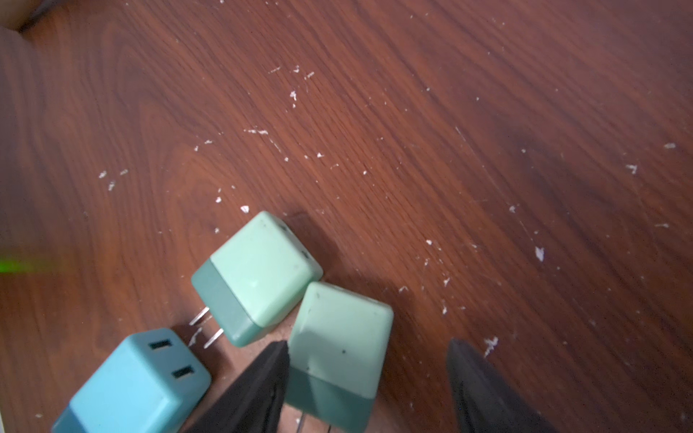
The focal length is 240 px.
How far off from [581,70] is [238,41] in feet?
0.75

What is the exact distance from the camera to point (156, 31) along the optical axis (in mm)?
191

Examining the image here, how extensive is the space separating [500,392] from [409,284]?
0.06 m

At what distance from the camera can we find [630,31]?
0.487 ft

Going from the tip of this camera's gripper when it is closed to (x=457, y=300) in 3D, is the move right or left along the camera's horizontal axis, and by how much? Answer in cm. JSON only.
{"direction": "right", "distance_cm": 5.2}

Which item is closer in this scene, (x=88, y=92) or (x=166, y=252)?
(x=166, y=252)

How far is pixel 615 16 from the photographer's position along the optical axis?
15.2 centimetres

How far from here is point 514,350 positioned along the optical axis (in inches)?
4.57

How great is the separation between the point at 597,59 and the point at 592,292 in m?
0.13

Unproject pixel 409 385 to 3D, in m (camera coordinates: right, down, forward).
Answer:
(0.027, 0.076, 0.117)

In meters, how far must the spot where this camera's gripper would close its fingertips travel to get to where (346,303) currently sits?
0.02

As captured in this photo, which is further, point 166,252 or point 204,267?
point 166,252

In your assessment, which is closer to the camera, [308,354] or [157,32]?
[308,354]

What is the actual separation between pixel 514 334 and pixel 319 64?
188mm

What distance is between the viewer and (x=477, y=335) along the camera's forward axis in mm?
119

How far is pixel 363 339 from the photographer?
0.10 metres

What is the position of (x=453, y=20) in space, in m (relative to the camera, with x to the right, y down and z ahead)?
(0.067, -0.124, 0.164)

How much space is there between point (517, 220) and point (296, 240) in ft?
0.38

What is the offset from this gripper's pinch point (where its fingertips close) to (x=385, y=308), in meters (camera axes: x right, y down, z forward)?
(0.013, -0.015, 0.007)

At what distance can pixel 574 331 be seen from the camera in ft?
0.38

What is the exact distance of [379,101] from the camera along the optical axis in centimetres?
15.5

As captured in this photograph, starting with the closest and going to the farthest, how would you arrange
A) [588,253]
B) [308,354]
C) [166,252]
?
1. [308,354]
2. [588,253]
3. [166,252]

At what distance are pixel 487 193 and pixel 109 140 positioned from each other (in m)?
0.25

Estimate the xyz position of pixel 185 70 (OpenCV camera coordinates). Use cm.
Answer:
(-12.4, -10.1, 17.9)

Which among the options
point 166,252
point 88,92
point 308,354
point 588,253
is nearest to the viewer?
point 308,354

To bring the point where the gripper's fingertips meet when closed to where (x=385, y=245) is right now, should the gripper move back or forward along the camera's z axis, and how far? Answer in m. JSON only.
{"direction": "forward", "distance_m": 0.038}

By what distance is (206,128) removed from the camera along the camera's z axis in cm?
16.4
